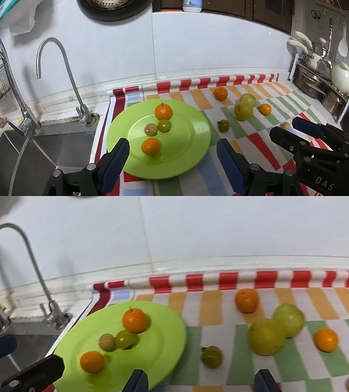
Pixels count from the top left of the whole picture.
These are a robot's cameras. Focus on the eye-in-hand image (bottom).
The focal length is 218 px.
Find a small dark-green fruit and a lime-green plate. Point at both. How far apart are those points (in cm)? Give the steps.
Small dark-green fruit: pixel (212, 356), depth ≈ 26.6 cm
Lime-green plate: pixel (162, 354), depth ≈ 28.8 cm
Difference in the image plane ≈ 6.5 cm
Depth difference = 28.8 − 26.6 = 2.2 cm
Distance = √(difference in the image plane² + depth difference²) = √(6.5² + 2.2²) = 6.9 cm
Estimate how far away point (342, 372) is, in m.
0.237
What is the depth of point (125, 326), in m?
0.330
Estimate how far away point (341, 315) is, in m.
0.329
